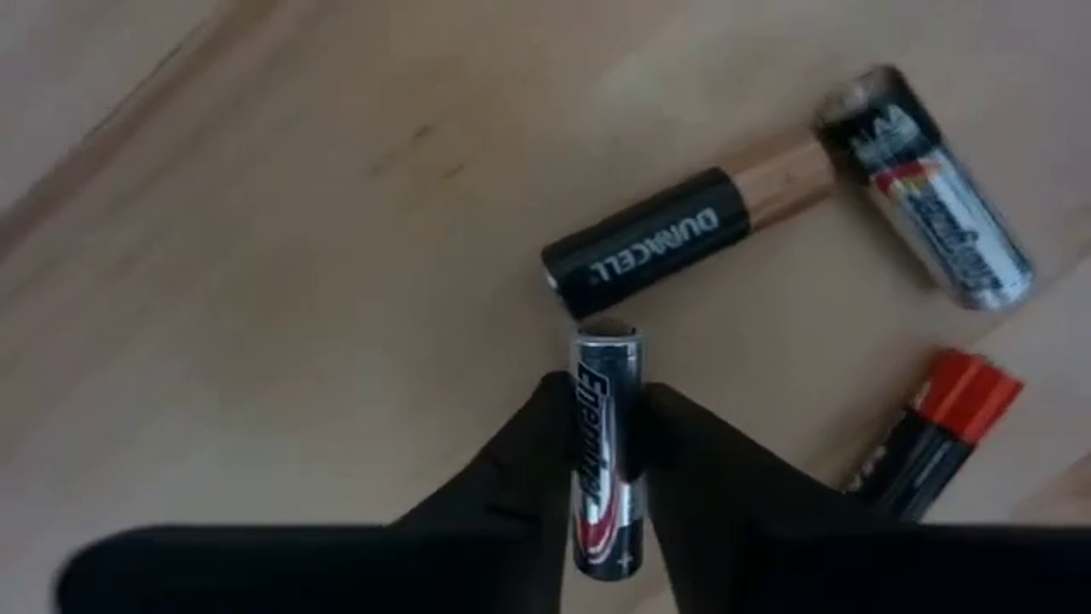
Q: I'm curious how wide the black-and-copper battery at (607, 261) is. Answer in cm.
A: 1.2 cm
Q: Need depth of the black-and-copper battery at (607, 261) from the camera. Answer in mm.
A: 84 mm
